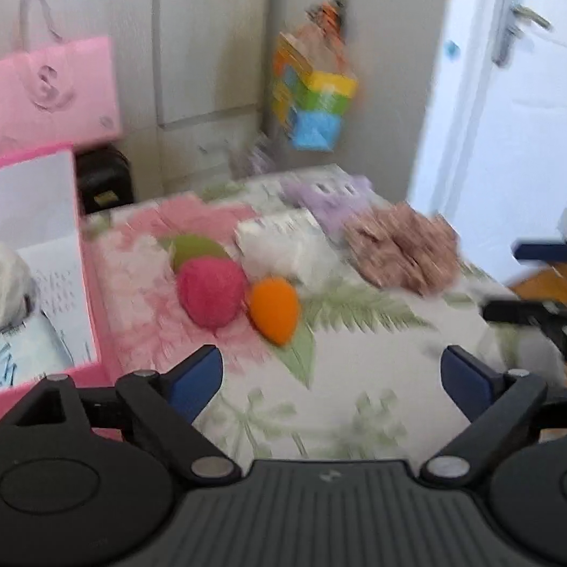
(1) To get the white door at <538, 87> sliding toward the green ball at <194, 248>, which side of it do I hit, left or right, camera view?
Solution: right
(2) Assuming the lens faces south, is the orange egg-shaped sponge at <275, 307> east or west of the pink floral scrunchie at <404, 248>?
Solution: east
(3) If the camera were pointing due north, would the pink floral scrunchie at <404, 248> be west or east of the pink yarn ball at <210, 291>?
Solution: east
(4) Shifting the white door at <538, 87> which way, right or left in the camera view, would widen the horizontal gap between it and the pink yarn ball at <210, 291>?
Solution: right
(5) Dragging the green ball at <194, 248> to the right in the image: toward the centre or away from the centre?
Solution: toward the centre
